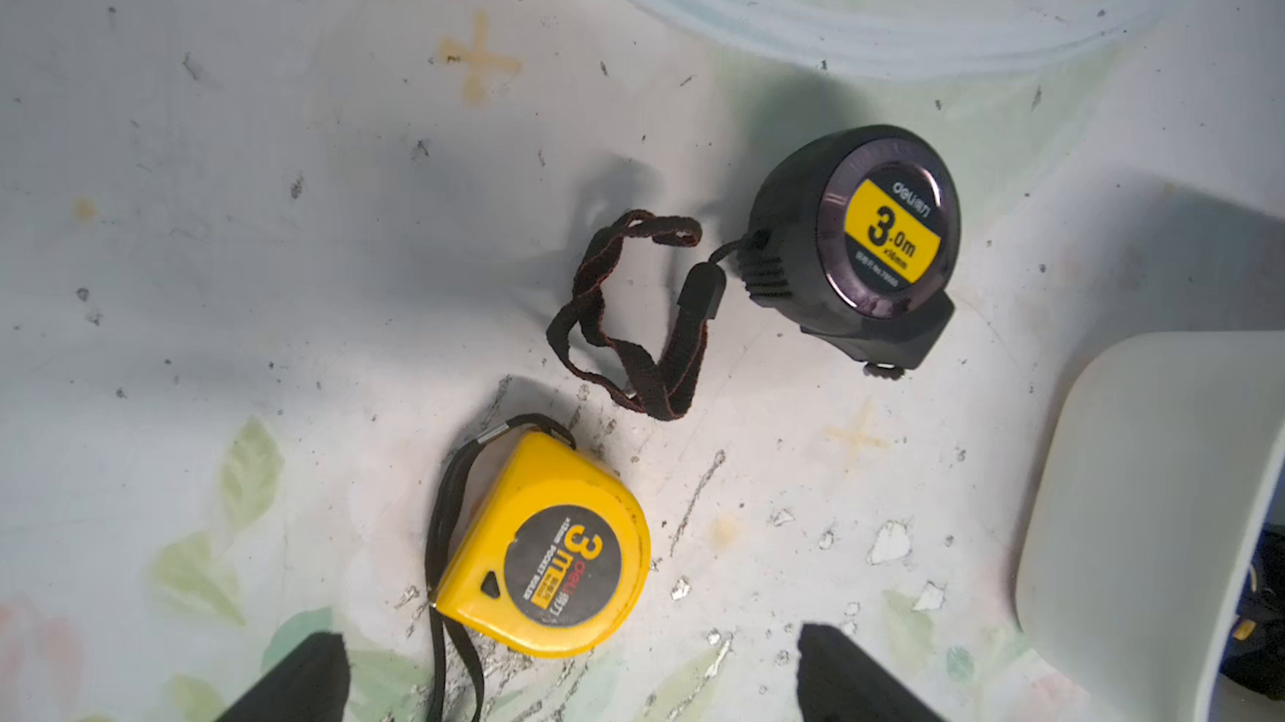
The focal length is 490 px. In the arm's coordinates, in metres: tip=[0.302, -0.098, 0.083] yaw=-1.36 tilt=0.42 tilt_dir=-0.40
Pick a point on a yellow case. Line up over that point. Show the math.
Yellow case: at (559, 519)
Where the gripper would land: (530, 526)
Offset right in the image ≈ 0.008 m
Offset up in the image ≈ 0.001 m
Image right, in the arm's axes = (cos(yaw), sin(yaw)) = (cos(-1.36), sin(-1.36)) = (0.209, -0.978)
Image up, in the arm's axes = (-sin(yaw), cos(yaw)) = (0.978, 0.209)
Move = offset right * image right + offset up * image up = 0.008 * (0.209, -0.978) + 0.001 * (0.978, 0.209) = (0.003, -0.008) m
Goal = tip + move = (0.302, -0.098) + (0.003, -0.008) = (0.305, -0.106) m
Distance to move = sqrt(0.003^2 + (-0.008)^2) = 0.009 m
Already lined up (within 0.02 m)? 0.009 < 0.02, so yes
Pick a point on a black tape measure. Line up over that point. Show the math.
Black tape measure: at (846, 248)
Where the gripper would land: (530, 526)
Offset right in the image ≈ 0.090 m
Offset up in the image ≈ 0.073 m
Image right, in the arm's axes = (cos(yaw), sin(yaw)) = (cos(-1.36), sin(-1.36)) = (0.209, -0.978)
Image up, in the arm's axes = (-sin(yaw), cos(yaw)) = (0.978, 0.209)
Move = offset right * image right + offset up * image up = 0.090 * (0.209, -0.978) + 0.073 * (0.978, 0.209) = (0.090, -0.073) m
Goal = tip + move = (0.302, -0.098) + (0.090, -0.073) = (0.392, -0.171) m
Distance to move = sqrt(0.090^2 + (-0.073)^2) = 0.116 m
Already lined up (within 0.02 m)? 0.116 >= 0.02, so no
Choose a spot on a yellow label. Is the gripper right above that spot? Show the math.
Yellow label: at (886, 230)
Where the gripper would land: (530, 526)
Offset right in the image ≈ 0.103 m
Offset up in the image ≈ 0.077 m
Image right, in the arm's axes = (cos(yaw), sin(yaw)) = (cos(-1.36), sin(-1.36)) = (0.209, -0.978)
Image up, in the arm's axes = (-sin(yaw), cos(yaw)) = (0.978, 0.209)
Move = offset right * image right + offset up * image up = 0.103 * (0.209, -0.978) + 0.077 * (0.978, 0.209) = (0.097, -0.085) m
Goal = tip + move = (0.302, -0.098) + (0.097, -0.085) = (0.399, -0.183) m
Distance to move = sqrt(0.097^2 + (-0.085)^2) = 0.129 m
Lined up (within 0.02 m)? 0.129 >= 0.02, so no
